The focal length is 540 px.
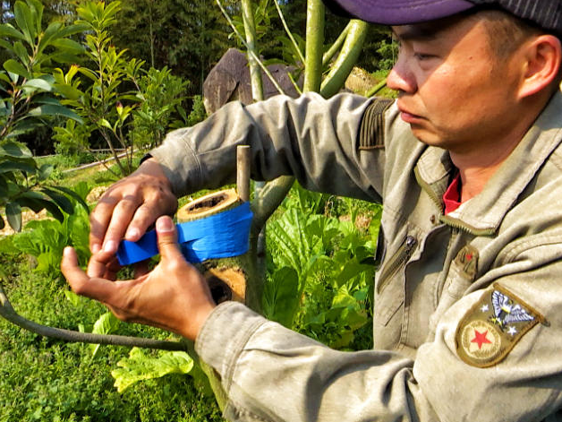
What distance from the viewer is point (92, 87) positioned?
340 centimetres

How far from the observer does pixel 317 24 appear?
6.86 ft

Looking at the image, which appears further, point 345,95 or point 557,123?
point 345,95

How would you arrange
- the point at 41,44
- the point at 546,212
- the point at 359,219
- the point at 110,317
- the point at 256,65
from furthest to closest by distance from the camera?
1. the point at 359,219
2. the point at 110,317
3. the point at 256,65
4. the point at 41,44
5. the point at 546,212

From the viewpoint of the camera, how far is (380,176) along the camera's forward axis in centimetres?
163

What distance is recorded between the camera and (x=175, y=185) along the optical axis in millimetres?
1521

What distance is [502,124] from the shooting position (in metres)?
1.12

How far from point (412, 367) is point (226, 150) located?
824 mm

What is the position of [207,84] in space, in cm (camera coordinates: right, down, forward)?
(-145, -249, 1072)

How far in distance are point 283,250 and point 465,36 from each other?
2.43 metres

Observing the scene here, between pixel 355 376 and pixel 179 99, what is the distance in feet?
11.2

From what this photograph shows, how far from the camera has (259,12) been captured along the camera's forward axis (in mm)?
2449

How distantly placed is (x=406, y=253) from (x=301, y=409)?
55cm

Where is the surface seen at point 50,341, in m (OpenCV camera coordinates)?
(-1.40, 0.80, 3.42)

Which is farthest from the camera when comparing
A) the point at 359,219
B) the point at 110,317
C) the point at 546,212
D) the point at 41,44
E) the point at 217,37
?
the point at 217,37

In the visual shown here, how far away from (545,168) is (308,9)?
138 cm

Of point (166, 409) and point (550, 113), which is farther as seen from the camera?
point (166, 409)

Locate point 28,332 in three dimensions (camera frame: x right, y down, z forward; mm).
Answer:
(-1535, 741, 3423)

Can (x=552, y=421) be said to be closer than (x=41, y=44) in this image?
Yes

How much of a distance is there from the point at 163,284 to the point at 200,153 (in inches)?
21.4

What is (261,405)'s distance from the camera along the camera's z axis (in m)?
1.04

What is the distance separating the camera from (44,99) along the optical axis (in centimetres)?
165

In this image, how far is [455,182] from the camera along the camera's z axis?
53.6 inches
